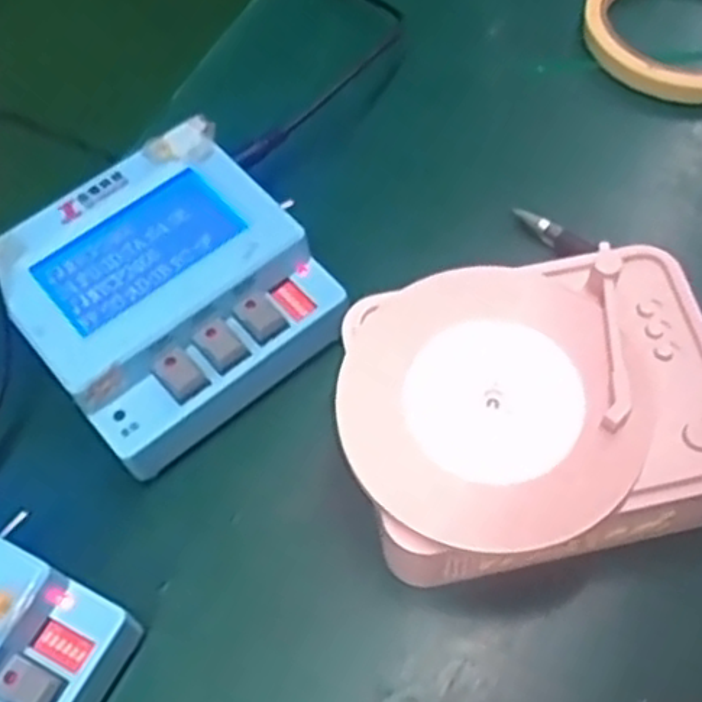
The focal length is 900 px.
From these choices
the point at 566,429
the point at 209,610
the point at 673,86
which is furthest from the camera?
the point at 673,86

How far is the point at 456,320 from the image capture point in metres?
0.310

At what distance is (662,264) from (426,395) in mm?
102

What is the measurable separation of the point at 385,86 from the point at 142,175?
0.515 feet

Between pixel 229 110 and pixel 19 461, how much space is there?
25.2 centimetres

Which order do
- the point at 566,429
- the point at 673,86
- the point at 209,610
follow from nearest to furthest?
the point at 566,429, the point at 209,610, the point at 673,86

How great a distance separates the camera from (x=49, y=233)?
0.341 m

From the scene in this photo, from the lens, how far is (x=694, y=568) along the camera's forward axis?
0.335 m

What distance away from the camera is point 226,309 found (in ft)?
1.092

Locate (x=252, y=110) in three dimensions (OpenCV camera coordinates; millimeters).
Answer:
(-54, -134, 506)

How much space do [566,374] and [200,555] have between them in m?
0.144

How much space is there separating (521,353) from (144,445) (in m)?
0.134

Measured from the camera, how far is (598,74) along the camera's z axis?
0.426m

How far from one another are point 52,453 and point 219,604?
0.084m

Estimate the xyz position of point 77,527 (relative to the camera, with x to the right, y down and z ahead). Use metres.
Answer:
(-0.097, 0.063, 0.330)

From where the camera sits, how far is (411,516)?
27.7 centimetres

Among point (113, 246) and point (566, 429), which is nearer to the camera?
point (566, 429)

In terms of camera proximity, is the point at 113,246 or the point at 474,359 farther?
the point at 113,246

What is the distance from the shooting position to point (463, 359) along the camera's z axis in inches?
11.98

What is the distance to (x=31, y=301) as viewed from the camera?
325mm

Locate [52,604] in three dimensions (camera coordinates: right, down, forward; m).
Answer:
(-0.093, 0.080, 0.292)

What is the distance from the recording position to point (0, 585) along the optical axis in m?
0.276
